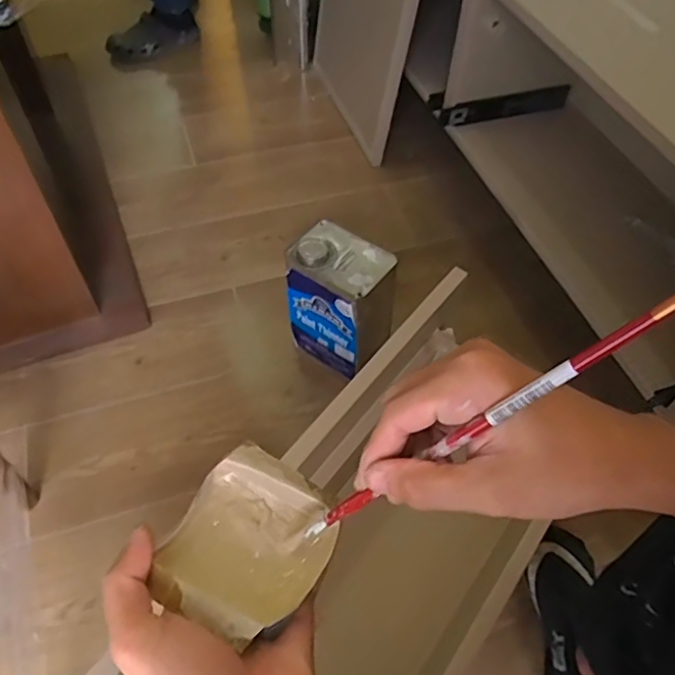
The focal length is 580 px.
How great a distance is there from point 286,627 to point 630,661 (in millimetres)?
489

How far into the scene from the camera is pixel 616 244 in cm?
102.6

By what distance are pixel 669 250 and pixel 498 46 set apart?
1.509ft

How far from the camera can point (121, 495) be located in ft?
2.982

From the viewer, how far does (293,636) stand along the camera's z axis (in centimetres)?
30.8

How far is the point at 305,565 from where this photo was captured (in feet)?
1.108

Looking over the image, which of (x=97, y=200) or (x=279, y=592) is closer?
(x=279, y=592)

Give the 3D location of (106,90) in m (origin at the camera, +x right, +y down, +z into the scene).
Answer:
(-0.619, -0.663, 1.566)

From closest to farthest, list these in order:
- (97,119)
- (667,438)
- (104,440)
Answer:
(667,438) → (104,440) → (97,119)

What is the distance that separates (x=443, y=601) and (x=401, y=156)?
0.934 metres

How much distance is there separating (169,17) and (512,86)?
3.403 feet

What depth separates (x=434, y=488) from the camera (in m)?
0.266

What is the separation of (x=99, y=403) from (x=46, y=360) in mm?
144

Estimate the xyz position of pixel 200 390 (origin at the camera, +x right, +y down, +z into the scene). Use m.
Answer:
(-0.241, 0.092, 1.025)

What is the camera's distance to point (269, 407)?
101.3 cm

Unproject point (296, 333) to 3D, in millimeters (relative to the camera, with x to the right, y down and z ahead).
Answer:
(-73, -6, 1033)

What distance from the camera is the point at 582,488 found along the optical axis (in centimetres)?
25.8

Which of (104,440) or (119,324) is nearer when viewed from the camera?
(104,440)

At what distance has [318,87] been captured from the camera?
1.544m

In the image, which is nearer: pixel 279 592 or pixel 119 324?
pixel 279 592

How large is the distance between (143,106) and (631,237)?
1.223m

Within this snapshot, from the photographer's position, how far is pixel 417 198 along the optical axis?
4.340 ft

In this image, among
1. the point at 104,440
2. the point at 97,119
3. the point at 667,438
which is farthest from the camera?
the point at 97,119
